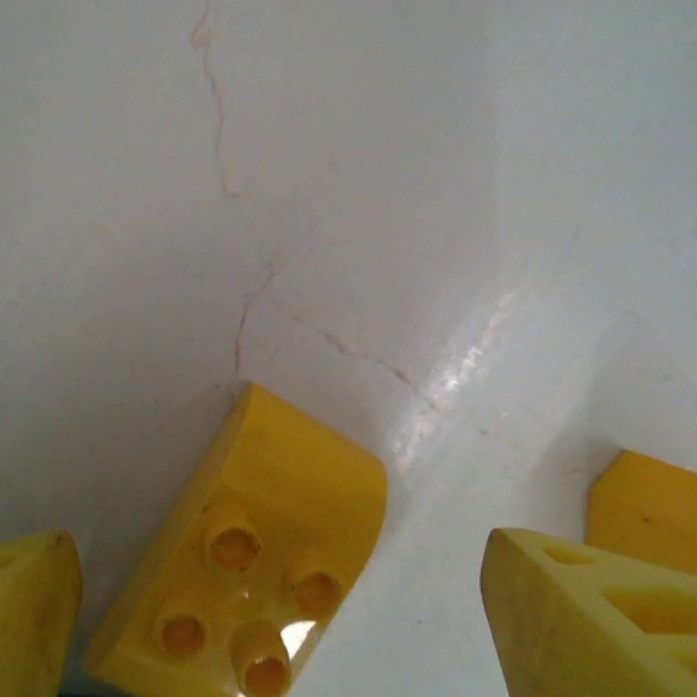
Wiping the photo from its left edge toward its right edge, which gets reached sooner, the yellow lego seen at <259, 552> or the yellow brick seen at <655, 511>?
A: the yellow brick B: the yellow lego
B
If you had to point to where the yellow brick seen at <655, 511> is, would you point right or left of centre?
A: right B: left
A
